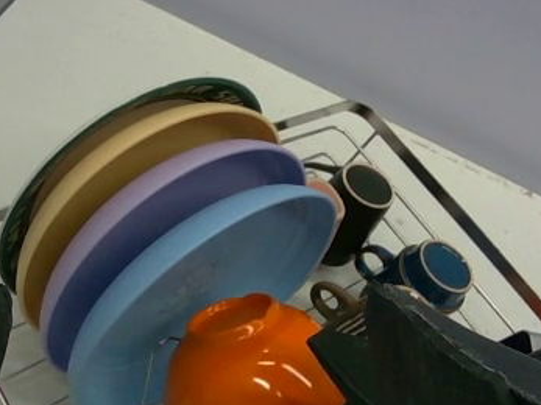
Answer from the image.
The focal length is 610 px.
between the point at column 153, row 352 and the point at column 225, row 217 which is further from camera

That's the point at column 153, row 352.

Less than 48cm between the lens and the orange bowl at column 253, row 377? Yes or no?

Yes.

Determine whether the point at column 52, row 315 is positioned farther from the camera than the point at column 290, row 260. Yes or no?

No.

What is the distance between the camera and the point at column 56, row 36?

61.5cm from the camera.

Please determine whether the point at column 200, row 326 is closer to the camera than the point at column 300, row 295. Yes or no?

Yes.

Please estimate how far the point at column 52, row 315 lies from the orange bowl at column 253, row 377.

My estimate is 11.1cm.

